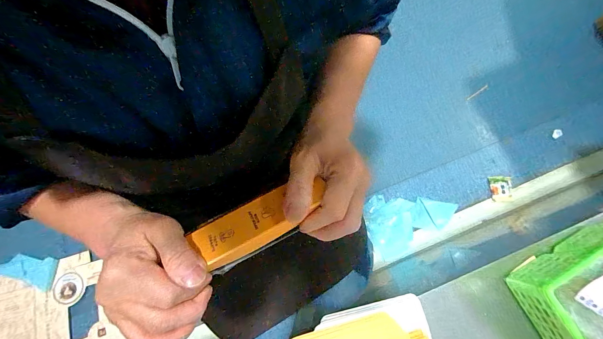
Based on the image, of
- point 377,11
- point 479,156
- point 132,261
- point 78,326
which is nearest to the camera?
point 132,261

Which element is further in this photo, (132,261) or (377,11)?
(377,11)

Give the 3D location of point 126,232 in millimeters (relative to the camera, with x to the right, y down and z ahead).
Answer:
(-137, 49, 217)

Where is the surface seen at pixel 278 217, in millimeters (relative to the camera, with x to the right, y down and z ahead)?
(-19, 40, 228)

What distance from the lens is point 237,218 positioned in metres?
0.235

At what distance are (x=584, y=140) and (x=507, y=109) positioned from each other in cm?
23.5

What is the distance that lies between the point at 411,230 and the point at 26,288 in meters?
1.108

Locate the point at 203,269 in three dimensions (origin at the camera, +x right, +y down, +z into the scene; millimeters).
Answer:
(-72, 74, 204)

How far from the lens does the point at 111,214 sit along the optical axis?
252 millimetres

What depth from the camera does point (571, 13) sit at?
35.09 inches

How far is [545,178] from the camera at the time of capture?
0.851 meters

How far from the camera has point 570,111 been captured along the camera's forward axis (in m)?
0.886

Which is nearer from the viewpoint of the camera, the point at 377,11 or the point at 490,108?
the point at 377,11

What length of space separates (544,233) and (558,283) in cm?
55.7

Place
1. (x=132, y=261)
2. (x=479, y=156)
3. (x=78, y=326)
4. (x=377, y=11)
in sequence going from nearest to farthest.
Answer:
(x=132, y=261)
(x=377, y=11)
(x=78, y=326)
(x=479, y=156)

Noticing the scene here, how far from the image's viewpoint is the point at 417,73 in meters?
0.932

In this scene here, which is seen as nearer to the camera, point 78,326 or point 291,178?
point 291,178

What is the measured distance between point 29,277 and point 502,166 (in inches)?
56.86

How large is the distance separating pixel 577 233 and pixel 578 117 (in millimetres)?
675

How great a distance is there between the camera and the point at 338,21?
302mm

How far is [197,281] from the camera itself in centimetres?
19.8

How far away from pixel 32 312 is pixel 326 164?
99.7 centimetres

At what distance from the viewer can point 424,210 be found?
83.4cm
